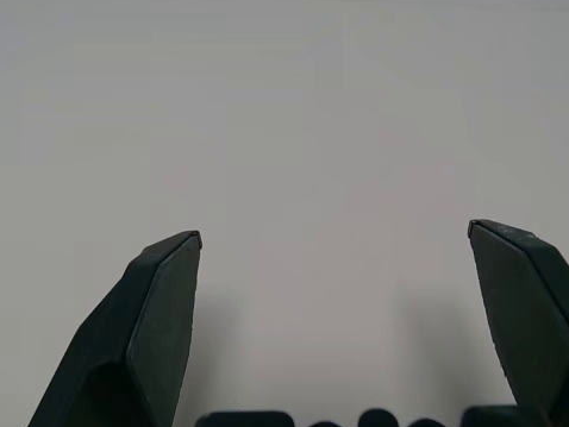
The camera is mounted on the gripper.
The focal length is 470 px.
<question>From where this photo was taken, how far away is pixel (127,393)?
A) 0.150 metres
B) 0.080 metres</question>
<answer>B</answer>
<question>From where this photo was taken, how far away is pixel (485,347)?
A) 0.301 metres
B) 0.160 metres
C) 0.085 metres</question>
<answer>B</answer>
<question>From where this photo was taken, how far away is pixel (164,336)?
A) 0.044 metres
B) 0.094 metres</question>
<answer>B</answer>
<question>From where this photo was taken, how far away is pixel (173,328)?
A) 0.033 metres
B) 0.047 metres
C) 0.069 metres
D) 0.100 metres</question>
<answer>D</answer>
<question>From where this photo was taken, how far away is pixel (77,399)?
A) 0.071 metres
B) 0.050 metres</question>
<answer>A</answer>
